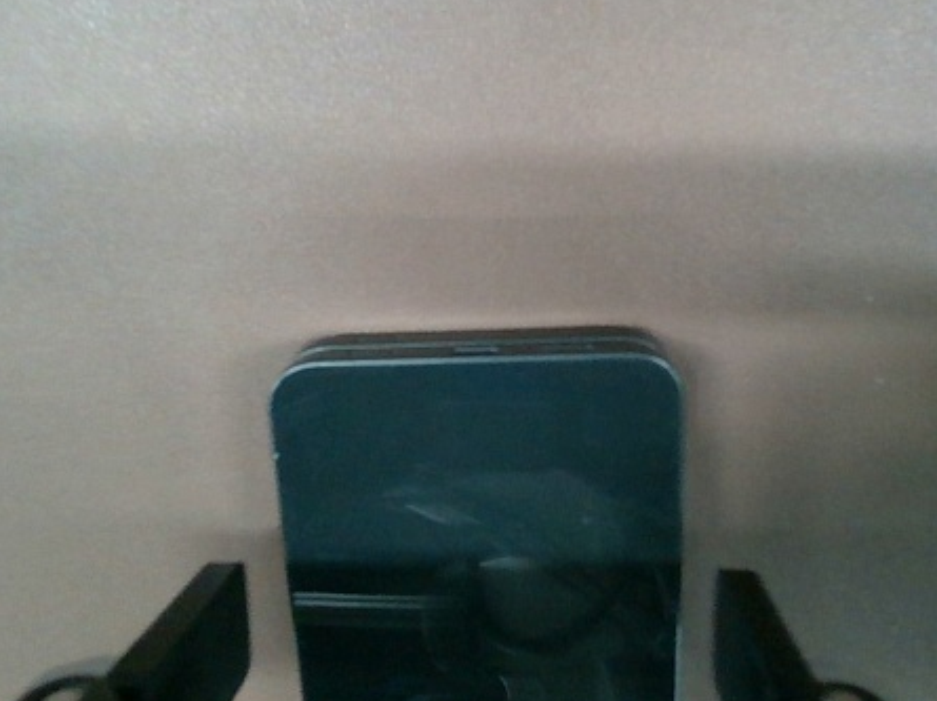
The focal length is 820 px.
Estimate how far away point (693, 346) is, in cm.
15.2
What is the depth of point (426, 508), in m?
0.145
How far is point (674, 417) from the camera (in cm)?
14.3
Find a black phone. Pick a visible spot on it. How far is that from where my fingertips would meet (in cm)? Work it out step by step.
Where the fingertips would meet: pixel (488, 590), depth ≈ 16.4 cm
Black phone: pixel (481, 502), depth ≈ 14.5 cm
Forward = object depth − fingertip depth = 14.5 − 16.4 = -1.9 cm
Right of the fingertips ≈ 0.0 cm
Down from the fingertips ≈ -2.3 cm
Total distance = √(forward² + right² + down²) = √((-1.9)² + 0.0² + (-2.3)²) = 3.0 cm
